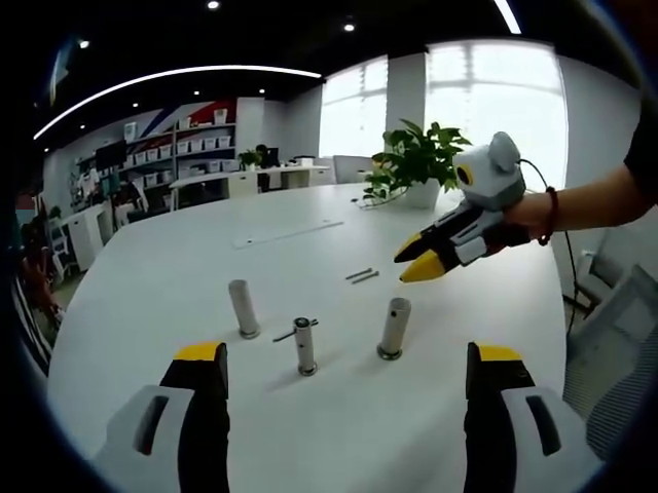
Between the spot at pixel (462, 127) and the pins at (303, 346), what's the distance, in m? 2.720
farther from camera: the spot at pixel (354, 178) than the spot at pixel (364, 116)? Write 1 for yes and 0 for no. 0
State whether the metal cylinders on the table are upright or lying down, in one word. Upright
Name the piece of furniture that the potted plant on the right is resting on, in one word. Table
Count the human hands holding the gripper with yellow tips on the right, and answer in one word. One
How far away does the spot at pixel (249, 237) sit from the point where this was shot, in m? 0.472
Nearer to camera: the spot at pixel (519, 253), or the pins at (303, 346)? pins at (303, 346)
